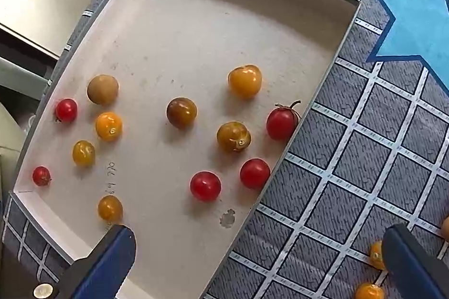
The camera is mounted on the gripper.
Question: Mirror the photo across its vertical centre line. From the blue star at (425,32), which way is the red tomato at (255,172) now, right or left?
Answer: right

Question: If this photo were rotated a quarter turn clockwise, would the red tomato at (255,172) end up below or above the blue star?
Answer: above

